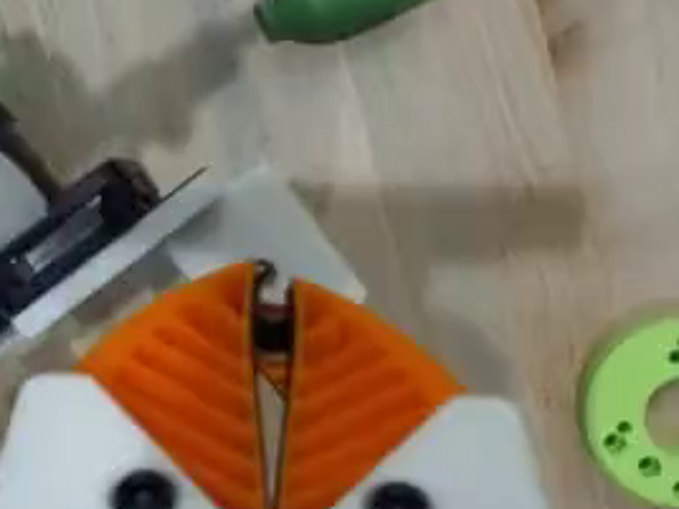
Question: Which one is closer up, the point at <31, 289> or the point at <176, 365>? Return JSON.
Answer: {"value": "point at <176, 365>"}

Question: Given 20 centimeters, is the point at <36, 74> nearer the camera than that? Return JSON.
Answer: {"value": false}

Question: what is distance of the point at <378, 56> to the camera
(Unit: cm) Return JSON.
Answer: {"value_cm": 44.5}

